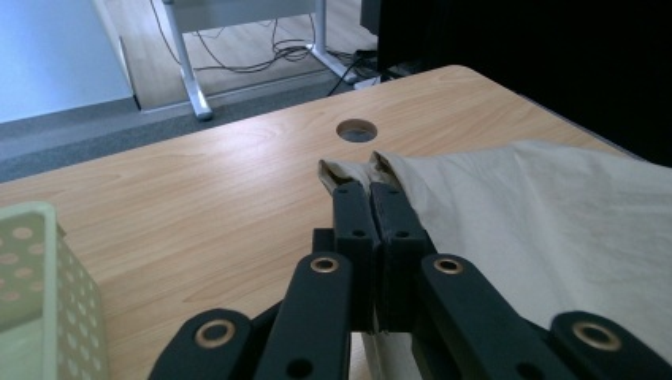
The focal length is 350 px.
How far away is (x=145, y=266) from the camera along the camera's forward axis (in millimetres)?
274

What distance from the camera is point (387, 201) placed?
0.312ft

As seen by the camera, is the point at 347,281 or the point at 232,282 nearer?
the point at 347,281

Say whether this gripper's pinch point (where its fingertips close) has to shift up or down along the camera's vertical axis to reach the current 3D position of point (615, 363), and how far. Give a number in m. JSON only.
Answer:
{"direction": "down", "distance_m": 0.017}

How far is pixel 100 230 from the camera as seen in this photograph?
0.984 feet

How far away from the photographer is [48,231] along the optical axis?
0.638 feet

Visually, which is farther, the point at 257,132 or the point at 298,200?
the point at 257,132

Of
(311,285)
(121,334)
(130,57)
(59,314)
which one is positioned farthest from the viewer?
(130,57)

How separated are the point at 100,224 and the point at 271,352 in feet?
1.07

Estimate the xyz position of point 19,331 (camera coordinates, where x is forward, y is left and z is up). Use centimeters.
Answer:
(23.3, 21.5, -9.7)

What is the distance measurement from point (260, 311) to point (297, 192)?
12.5cm

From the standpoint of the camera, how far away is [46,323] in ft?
0.51

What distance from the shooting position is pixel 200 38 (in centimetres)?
222.7

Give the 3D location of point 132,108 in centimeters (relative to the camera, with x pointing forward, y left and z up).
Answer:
(157.4, 93.8, 37.7)

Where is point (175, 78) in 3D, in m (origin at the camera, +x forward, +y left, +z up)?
(1.839, 0.864, 0.601)

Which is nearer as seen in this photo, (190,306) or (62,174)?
(190,306)

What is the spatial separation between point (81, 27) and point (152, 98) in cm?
41.8

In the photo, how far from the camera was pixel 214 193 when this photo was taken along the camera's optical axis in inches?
13.18

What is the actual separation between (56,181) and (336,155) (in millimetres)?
287

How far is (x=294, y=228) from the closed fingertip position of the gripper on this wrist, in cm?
19.9

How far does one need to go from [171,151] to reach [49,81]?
1.43 metres

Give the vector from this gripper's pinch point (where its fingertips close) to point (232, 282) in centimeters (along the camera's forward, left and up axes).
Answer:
(15.2, 9.0, -6.4)

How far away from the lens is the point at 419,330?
75 mm

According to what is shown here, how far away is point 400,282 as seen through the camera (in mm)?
77

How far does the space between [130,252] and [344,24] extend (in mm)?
2585

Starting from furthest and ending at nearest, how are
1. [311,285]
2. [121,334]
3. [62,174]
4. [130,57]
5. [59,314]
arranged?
[130,57], [62,174], [121,334], [59,314], [311,285]

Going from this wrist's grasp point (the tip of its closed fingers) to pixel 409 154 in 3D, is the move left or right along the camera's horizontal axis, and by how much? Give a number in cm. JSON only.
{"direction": "right", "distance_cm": 7.3}
